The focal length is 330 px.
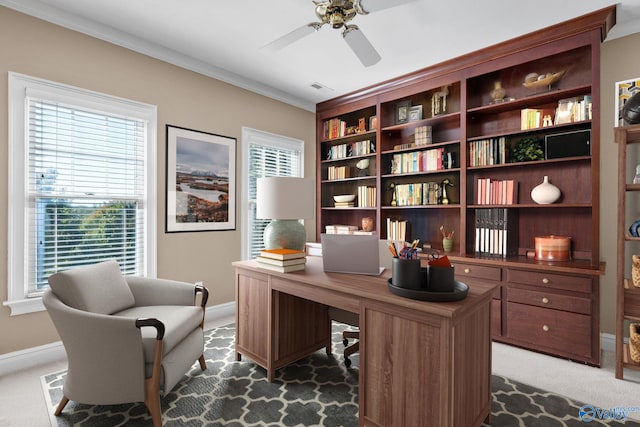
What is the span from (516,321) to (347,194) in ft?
8.67

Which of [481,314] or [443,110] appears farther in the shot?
[443,110]

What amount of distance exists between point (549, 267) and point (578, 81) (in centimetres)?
172

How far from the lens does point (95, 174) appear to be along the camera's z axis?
2.81 metres

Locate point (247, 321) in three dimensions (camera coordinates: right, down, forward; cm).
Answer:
(-54, 80, 245)

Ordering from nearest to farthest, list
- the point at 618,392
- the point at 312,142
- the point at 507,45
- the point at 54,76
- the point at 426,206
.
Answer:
the point at 618,392
the point at 54,76
the point at 507,45
the point at 426,206
the point at 312,142

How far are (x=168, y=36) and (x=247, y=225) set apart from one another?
6.75 feet

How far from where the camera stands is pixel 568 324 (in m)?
2.62

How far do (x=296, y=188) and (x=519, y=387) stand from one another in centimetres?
201

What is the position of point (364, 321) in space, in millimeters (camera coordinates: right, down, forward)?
(221, 537, 1650)

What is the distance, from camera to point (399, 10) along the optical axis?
2.54 metres

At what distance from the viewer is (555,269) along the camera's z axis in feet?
8.64

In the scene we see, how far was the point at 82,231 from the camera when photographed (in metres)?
2.75

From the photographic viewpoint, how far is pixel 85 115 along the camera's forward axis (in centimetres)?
275

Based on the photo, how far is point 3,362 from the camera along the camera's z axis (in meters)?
2.36

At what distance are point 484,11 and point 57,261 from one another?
3.85 meters

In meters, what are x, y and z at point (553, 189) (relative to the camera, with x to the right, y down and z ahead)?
(2.09, -0.22, 2.97)

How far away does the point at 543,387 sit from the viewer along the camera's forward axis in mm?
2232

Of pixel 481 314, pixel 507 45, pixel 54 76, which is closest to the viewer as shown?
pixel 481 314

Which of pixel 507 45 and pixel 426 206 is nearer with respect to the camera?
pixel 507 45

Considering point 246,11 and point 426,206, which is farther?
point 426,206

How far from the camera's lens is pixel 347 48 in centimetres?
313

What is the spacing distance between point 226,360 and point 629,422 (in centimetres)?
256
